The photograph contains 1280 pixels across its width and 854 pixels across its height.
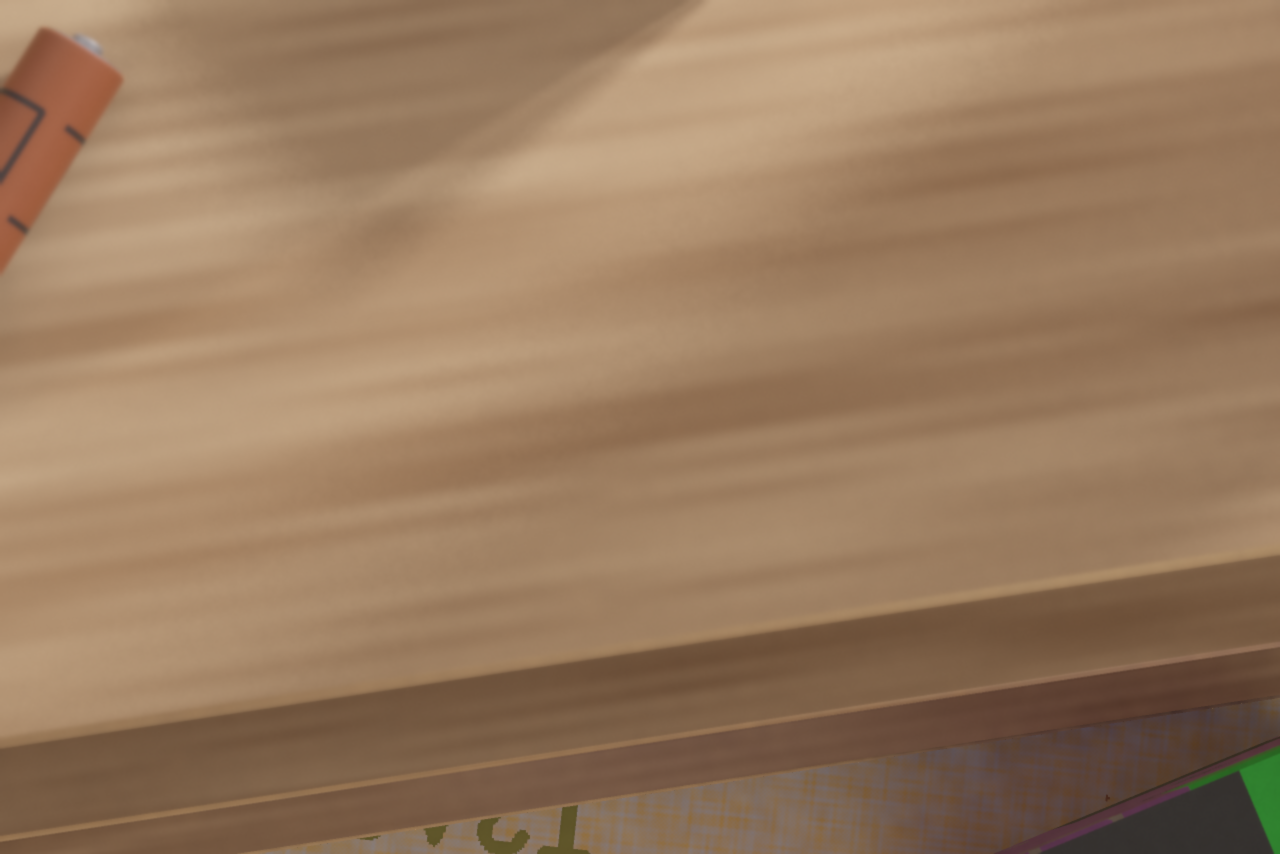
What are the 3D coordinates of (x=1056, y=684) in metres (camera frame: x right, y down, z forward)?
(0.081, 0.050, 0.944)

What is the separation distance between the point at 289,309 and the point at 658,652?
22.1cm

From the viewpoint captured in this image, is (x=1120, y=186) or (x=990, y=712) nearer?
(x=1120, y=186)

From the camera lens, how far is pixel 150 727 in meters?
0.72

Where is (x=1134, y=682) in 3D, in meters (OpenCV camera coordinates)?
(0.096, 0.050, 0.944)

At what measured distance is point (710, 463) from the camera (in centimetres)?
51.3

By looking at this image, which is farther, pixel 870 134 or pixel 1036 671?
pixel 1036 671

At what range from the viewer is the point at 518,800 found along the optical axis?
3.080 ft

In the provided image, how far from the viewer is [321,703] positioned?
72.5cm

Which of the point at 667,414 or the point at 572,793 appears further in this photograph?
the point at 572,793

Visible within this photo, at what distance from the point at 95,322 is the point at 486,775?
0.43m

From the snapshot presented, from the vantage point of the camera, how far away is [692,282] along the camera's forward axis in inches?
20.27

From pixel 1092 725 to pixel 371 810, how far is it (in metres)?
0.14

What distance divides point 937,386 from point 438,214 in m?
0.06

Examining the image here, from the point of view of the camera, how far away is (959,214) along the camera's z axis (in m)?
0.52

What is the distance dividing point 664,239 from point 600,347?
13 millimetres

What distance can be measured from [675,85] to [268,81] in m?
0.04

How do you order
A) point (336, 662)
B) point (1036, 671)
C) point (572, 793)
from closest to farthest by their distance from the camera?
point (336, 662) → point (1036, 671) → point (572, 793)

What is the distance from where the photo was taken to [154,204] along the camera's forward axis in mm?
515

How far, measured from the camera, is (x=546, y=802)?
36.96 inches

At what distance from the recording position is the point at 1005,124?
1.698 feet

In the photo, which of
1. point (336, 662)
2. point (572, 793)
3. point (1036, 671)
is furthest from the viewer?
point (572, 793)

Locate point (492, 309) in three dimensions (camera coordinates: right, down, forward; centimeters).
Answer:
(-1.6, -1.2, 51.4)
